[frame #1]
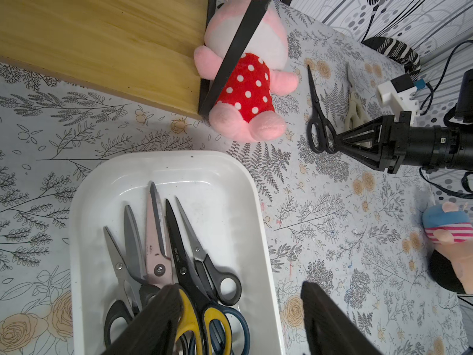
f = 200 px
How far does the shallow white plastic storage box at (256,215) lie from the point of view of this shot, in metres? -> Approx. 0.220 metres
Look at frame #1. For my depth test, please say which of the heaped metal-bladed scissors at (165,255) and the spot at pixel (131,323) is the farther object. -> The heaped metal-bladed scissors at (165,255)
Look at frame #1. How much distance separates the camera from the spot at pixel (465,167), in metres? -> Approx. 0.278 metres
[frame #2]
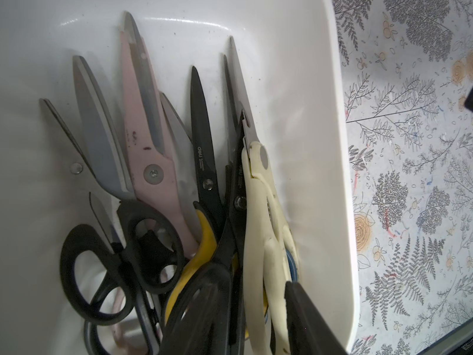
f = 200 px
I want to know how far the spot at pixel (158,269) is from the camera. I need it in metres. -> Approx. 0.121 metres
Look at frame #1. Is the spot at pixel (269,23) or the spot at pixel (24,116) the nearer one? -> The spot at pixel (24,116)
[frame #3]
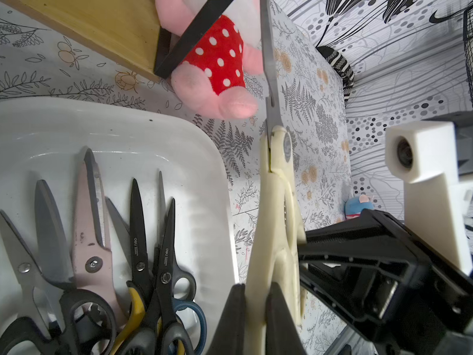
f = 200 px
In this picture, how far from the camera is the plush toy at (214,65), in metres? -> Approx. 0.216 metres
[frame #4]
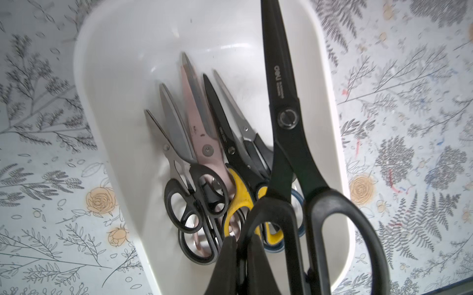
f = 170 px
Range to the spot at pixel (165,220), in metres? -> Approx. 0.158 metres
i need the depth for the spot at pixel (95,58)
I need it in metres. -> Approx. 0.102 metres
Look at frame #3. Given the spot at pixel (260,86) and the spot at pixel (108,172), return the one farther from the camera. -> The spot at pixel (260,86)
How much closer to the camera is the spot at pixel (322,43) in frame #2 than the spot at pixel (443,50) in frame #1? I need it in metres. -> 0.469 metres
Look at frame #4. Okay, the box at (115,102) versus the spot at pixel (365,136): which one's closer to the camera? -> The box at (115,102)
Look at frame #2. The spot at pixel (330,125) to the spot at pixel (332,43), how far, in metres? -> Approx. 0.041 metres
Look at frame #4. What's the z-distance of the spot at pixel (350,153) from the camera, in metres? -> Approx. 0.211 metres
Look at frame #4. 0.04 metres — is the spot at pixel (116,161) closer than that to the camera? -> No
